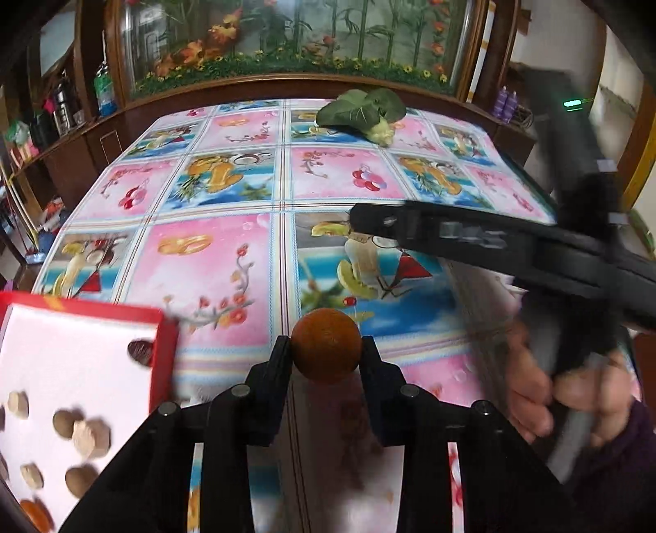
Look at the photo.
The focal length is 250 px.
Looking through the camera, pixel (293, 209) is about 233 millimeters away.
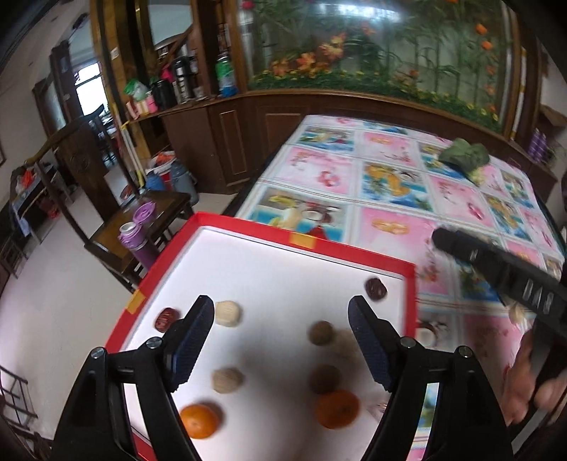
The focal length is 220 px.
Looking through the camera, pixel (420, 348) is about 64 millimeters away.
